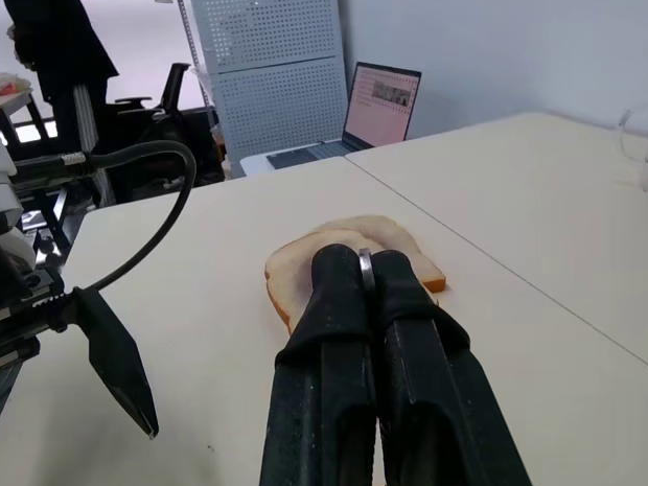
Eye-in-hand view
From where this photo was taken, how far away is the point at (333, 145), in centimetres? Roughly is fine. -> 128 centimetres
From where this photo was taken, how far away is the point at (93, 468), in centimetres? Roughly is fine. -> 23 centimetres
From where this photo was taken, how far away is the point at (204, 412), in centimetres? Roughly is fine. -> 26 centimetres
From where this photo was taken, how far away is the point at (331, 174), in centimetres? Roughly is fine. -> 62 centimetres
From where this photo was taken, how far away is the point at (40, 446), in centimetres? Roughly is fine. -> 25 centimetres
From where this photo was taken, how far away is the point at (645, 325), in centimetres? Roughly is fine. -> 28 centimetres
